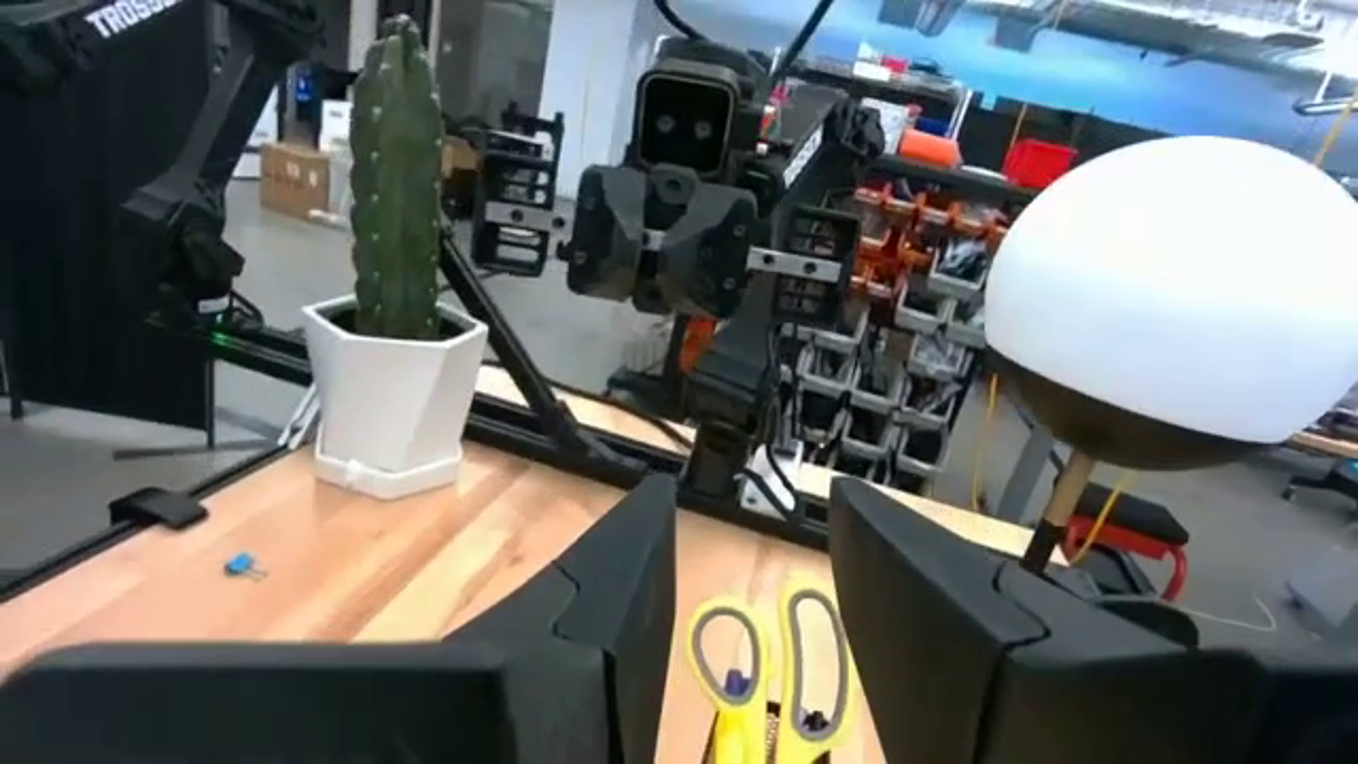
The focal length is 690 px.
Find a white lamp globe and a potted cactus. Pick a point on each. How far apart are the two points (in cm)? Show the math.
White lamp globe: at (1172, 289), depth ≈ 35.8 cm
Potted cactus: at (393, 342), depth ≈ 52.2 cm
Offset across the image ≈ 48.1 cm
Depth offset = 52.2 − 35.8 = 16.4 cm
Total distance = √(offset across the image² + depth offset²) = √(48.1² + 16.4²) = 50.8 cm
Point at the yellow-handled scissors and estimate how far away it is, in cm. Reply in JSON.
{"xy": [809, 735], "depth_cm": 29.7}
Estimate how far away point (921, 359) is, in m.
2.15
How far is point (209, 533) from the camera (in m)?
0.49
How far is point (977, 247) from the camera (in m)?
2.03
